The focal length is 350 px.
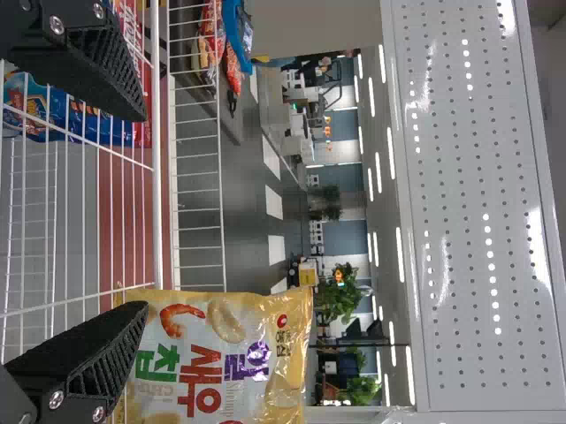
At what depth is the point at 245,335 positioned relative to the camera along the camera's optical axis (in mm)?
399

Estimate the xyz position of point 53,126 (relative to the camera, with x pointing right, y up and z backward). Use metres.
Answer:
(-0.215, 0.077, -0.318)

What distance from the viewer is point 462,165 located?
454 millimetres

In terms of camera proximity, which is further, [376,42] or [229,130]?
[376,42]

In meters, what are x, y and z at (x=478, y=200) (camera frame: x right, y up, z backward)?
(0.248, 0.013, -0.447)

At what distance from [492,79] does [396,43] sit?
0.14 metres

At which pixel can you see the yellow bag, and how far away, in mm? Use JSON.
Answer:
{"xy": [221, 353], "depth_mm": 391}

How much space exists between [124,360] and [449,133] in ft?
1.51

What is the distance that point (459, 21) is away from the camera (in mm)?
473

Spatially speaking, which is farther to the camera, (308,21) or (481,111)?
(308,21)

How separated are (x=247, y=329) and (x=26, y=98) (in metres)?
0.37

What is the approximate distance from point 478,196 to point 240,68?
1.46 metres

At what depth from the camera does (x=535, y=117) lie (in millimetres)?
451

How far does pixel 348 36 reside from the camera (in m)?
2.19

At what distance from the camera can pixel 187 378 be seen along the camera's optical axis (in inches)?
15.26

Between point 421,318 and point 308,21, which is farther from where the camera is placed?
point 308,21

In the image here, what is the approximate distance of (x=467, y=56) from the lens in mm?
467

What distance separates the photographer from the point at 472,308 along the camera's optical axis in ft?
1.42
